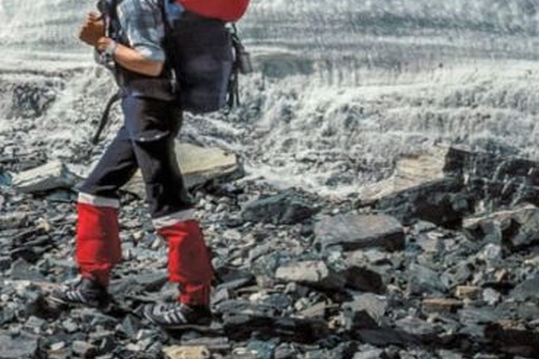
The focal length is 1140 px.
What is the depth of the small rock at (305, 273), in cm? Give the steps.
Edge pixels: (275, 269), (344, 283)
True span ~ 33.4 cm
Apparent span = sqrt((344 - 275)**2 + (283 - 269)**2) = 70 px
Distance = focal length * true span / apparent span = 1140 * 33.4 / 70 = 543.9 cm
